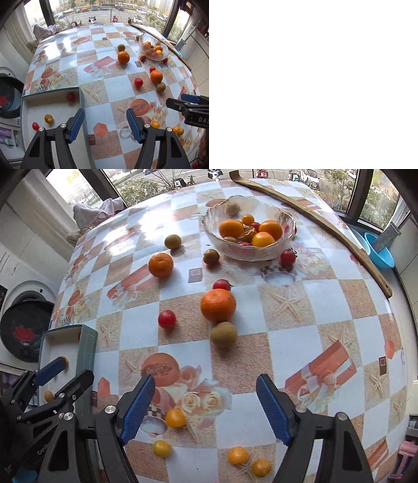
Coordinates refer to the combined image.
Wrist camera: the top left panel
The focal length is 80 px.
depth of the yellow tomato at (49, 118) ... 0.142 m.
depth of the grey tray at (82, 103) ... 0.160 m.
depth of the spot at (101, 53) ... 0.247 m.
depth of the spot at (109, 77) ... 0.209 m.
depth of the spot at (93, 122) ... 0.163 m.
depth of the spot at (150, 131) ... 0.064 m.
